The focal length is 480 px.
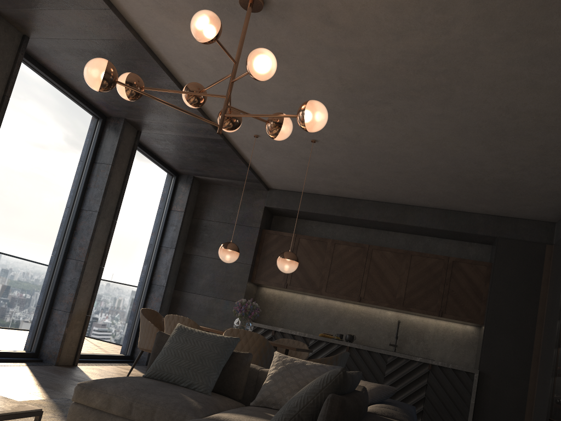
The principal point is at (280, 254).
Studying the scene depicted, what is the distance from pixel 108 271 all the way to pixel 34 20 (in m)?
3.27

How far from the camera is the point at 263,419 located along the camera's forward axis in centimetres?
274

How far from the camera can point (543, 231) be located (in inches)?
253

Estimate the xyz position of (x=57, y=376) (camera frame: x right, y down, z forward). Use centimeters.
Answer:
(-221, 121, 481)

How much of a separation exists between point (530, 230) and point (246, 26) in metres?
4.93

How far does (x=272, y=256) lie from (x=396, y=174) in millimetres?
2451

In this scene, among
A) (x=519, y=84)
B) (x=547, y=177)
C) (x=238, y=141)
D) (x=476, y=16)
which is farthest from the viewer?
(x=238, y=141)

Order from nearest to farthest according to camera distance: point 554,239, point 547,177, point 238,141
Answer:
1. point 547,177
2. point 238,141
3. point 554,239

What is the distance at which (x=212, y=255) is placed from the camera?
7653mm

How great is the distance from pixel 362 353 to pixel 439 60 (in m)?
4.15

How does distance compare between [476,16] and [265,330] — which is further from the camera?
[265,330]

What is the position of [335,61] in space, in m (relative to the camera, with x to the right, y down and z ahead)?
(0.44, -1.55, 3.86)

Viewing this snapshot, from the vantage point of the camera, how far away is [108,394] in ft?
9.32

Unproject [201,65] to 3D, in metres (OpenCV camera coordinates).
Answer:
(-0.71, -1.71, 4.37)

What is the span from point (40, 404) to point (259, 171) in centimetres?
438

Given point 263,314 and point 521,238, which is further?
point 263,314

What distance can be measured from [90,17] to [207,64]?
1.01 m

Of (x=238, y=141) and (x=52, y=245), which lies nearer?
(x=52, y=245)

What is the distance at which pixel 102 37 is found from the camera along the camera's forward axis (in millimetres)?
4157

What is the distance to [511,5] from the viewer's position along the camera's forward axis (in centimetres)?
291

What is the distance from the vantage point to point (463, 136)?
15.2 ft

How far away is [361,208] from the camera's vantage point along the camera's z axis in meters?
7.16

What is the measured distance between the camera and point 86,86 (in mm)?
5229
